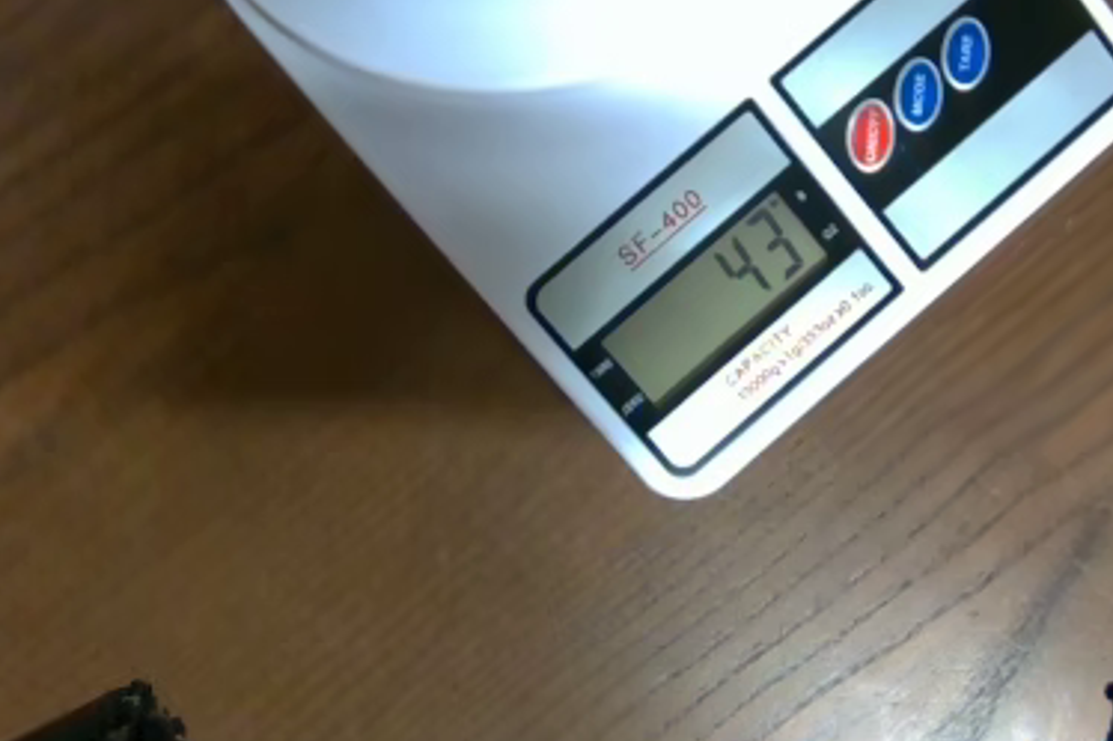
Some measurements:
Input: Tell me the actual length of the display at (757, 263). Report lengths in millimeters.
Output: Roughly 51 millimeters at its longest.
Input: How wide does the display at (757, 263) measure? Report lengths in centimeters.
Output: That'd be about 1.9 centimeters.
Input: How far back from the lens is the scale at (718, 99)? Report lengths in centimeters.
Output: Approximately 21.3 centimeters.
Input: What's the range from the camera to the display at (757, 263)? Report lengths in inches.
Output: Close to 8.5 inches.
